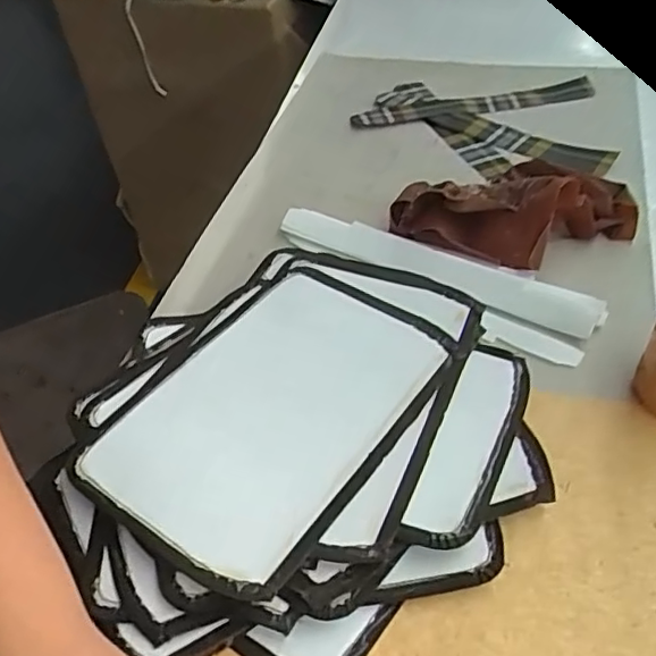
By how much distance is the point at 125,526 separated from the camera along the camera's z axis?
37.9cm

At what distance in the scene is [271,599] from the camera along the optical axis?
347 millimetres

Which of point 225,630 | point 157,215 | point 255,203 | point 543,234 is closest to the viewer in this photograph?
point 225,630

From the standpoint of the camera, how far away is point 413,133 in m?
0.688

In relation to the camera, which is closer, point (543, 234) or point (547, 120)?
point (543, 234)

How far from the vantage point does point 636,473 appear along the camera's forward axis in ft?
1.323

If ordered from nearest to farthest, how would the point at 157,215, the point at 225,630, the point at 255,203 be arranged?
the point at 225,630 < the point at 255,203 < the point at 157,215

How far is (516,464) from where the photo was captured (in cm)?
40.1

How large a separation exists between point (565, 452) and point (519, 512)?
5.4 centimetres

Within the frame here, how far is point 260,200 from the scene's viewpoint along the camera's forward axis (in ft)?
2.210

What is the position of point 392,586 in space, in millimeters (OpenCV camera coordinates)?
(33, 134, 359)

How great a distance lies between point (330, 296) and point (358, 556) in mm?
195

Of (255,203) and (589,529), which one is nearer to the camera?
(589,529)

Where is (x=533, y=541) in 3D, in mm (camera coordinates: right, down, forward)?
(112, 117, 378)

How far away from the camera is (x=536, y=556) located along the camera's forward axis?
0.373 metres

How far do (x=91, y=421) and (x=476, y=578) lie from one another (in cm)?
24.4

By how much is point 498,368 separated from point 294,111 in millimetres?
420

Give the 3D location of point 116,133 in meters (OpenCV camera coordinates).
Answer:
(-0.405, -0.372, 1.326)

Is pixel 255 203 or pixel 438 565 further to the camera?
pixel 255 203

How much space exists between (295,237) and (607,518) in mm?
320

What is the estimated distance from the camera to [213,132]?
3.791 feet

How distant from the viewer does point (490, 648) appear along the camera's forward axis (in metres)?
0.343

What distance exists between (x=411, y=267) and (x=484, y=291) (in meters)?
0.058
